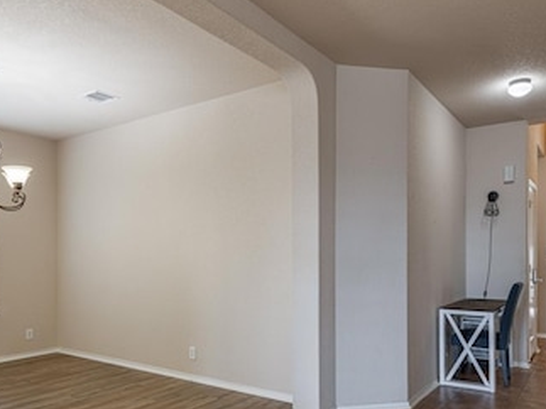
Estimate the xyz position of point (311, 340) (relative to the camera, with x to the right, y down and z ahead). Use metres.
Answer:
(0.29, 1.02, 3.37)

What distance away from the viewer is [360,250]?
3661 millimetres

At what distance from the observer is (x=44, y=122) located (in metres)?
5.43

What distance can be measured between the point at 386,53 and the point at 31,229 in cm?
472

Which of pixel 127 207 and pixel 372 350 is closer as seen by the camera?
pixel 372 350

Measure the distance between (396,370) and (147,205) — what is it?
10.3ft

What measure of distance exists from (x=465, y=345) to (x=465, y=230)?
165 centimetres

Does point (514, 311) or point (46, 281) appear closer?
point (514, 311)

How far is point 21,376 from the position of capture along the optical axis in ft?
15.6

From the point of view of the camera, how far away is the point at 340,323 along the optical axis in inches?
140

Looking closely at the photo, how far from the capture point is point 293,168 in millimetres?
3635

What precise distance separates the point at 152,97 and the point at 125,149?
3.53 feet

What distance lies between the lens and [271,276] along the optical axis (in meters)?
4.18

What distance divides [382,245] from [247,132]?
5.51 feet

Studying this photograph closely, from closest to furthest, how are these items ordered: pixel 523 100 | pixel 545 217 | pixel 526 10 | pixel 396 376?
pixel 526 10, pixel 396 376, pixel 523 100, pixel 545 217

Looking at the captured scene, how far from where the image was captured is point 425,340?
405cm

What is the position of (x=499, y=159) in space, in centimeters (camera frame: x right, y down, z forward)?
(255, -47, 535)

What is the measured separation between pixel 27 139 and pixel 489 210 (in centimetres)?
558

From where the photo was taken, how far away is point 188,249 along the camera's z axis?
15.7ft

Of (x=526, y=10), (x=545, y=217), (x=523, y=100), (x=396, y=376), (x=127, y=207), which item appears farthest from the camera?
(x=545, y=217)

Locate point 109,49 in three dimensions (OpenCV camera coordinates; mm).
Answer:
(-1211, -1115, 3615)

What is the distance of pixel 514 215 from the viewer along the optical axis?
5.13m

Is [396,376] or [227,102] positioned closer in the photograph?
[396,376]
